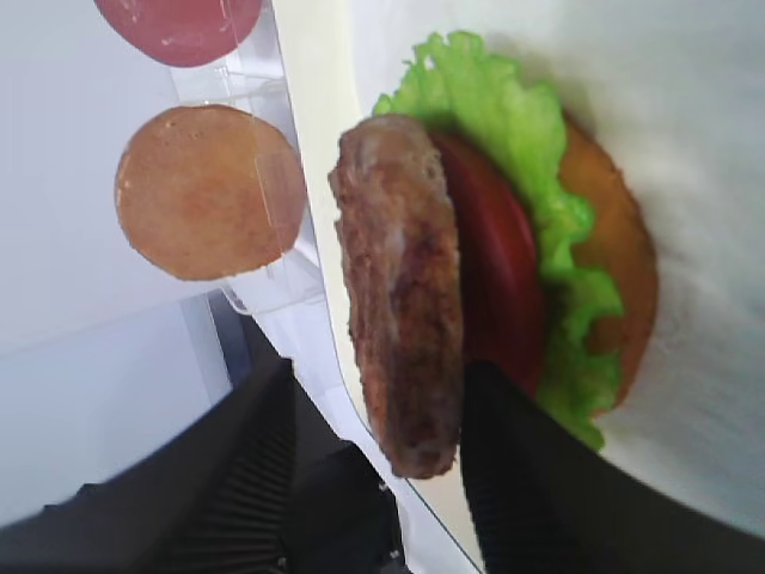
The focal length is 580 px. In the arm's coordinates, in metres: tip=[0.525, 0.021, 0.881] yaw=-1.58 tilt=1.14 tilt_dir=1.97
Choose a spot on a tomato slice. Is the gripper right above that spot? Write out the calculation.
Tomato slice: at (502, 281)
Spot straight below the gripper: (387, 387)
Gap right in the picture ≈ -0.003 m
Gap up in the picture ≈ 0.016 m
Picture right, in the arm's axes = (cos(yaw), sin(yaw)) = (cos(-1.58), sin(-1.58)) = (-0.009, -1.000)
Picture up, in the arm's axes = (-sin(yaw), cos(yaw)) = (1.000, -0.009)
Move = gap right · picture right + gap up · picture up = -0.003 · (-0.009, -1.000) + 0.016 · (1.000, -0.009) = (0.016, 0.003) m
Goal = tip + move = (0.525, 0.021) + (0.016, 0.003) = (0.541, 0.024) m
Distance to move = √(0.016² + 0.003²) = 0.016 m
Lined up (within 0.02 m)? 0.016 < 0.02, so yes
